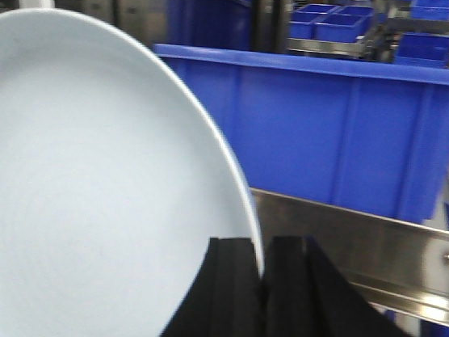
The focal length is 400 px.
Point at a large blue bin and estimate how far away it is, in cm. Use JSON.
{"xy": [323, 128], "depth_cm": 42.2}
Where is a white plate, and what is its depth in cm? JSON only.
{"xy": [97, 201], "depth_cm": 16.8}
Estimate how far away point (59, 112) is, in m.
0.17
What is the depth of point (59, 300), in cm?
17.5
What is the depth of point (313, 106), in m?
0.42
